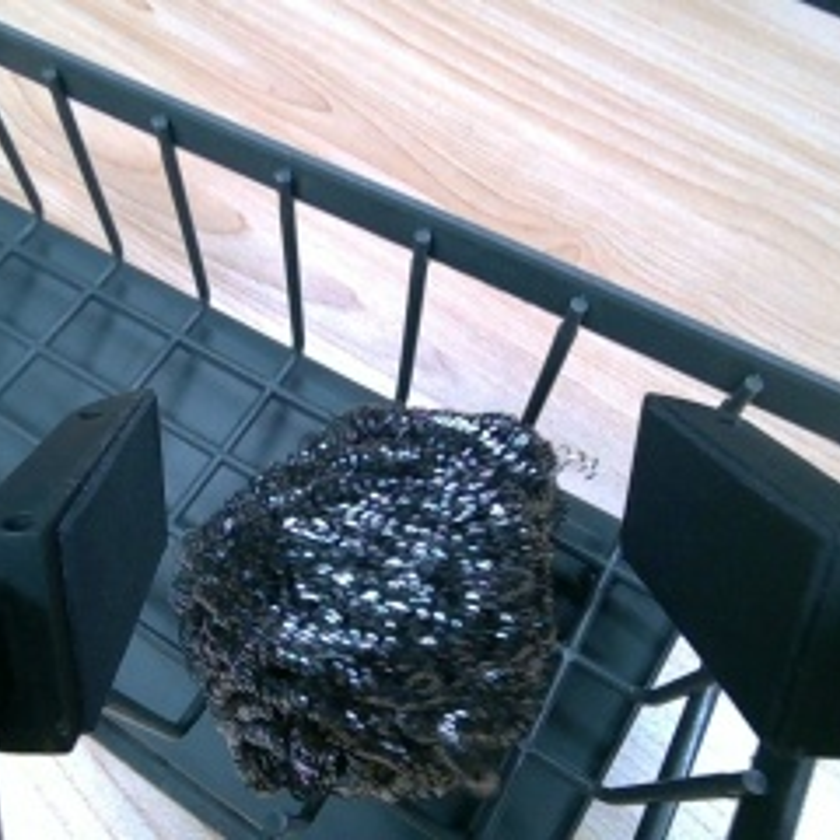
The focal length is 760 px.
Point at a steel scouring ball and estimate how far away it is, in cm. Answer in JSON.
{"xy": [365, 586], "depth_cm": 10.9}
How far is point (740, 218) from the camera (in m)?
0.255
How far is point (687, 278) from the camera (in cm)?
24.4
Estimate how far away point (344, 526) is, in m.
0.114
